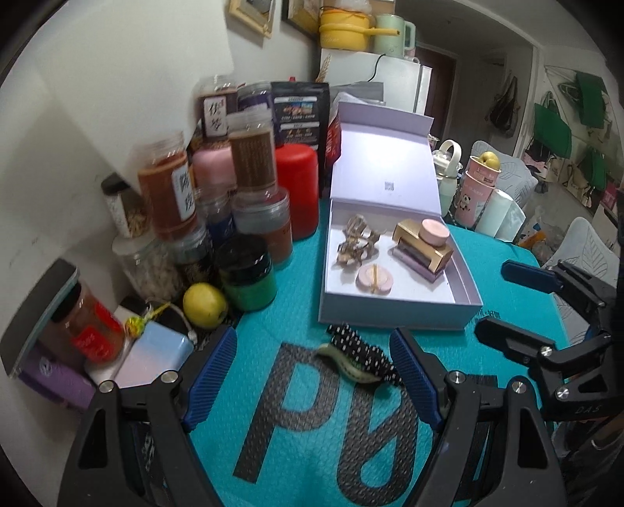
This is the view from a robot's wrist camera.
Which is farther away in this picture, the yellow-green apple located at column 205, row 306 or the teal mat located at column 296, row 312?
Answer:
The teal mat is the more distant one.
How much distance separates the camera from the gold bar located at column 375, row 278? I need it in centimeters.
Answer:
Roughly 34.3 cm.
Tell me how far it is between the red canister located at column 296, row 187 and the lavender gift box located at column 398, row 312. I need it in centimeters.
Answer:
About 23.3 cm apart.
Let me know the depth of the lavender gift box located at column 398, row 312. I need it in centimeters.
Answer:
The depth is 27.7 cm.
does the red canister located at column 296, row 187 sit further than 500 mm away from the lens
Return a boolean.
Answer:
false
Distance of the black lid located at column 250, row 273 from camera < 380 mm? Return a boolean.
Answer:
true
